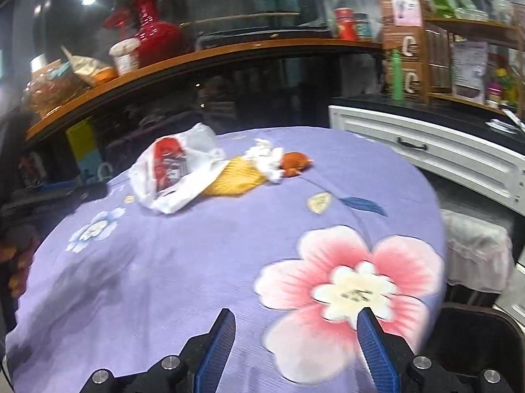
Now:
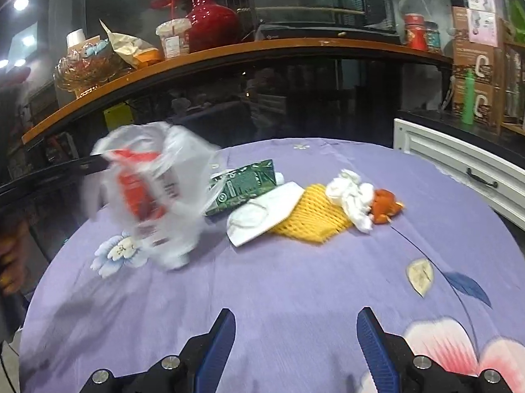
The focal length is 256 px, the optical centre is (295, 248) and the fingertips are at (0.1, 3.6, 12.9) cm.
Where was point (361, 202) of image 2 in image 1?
[271, 160]
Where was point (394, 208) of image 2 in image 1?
[303, 163]
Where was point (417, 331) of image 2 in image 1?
[311, 236]
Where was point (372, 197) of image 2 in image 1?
[281, 157]
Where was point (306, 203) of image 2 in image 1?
[229, 169]
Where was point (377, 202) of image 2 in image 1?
[285, 159]
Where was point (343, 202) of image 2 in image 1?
[254, 162]
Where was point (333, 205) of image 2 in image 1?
[251, 168]
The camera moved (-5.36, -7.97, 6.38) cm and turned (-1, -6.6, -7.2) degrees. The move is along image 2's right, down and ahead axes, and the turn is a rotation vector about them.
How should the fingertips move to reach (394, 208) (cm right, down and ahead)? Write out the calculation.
Same point in image 1: (303, 163)
Lens distortion: too large to triangulate
Estimated depth ≈ 29.9 cm
Right of the camera ≈ 12.4 cm
Down from the camera ≈ -4.9 cm
Offset = (right, down, depth) − fingertips = (12.4, -4.9, 29.9) − (0.1, 3.6, 12.9) = (12.3, -8.5, 17.0) cm
Is that point where the fingertips would close? no
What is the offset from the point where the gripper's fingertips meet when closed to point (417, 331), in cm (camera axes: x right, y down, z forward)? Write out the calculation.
Same point in image 1: (311, 236)
Lens distortion: too large to triangulate
Estimated depth ≈ 18.2 cm
Right of the camera ≈ 9.9 cm
Down from the camera ≈ 6.8 cm
Offset = (right, down, depth) − fingertips = (9.9, 6.8, 18.2) − (0.1, 3.6, 12.9) = (9.8, 3.2, 5.3) cm
Is that point where the fingertips would close? no
